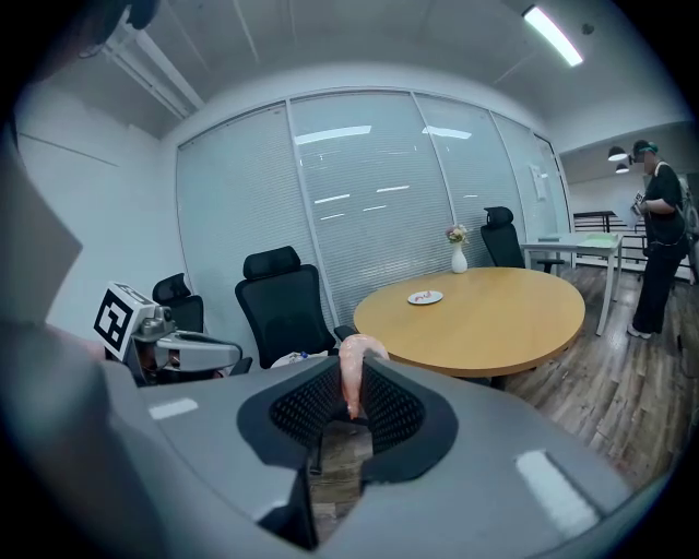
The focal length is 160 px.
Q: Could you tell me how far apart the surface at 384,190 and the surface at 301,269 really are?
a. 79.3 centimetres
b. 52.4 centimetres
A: a.
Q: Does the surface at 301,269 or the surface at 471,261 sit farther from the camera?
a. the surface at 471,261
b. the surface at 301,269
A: a.
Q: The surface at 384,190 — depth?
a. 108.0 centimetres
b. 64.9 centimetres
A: a.
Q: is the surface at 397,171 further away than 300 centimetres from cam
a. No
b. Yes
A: a.
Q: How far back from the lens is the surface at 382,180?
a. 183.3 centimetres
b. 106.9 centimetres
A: b.
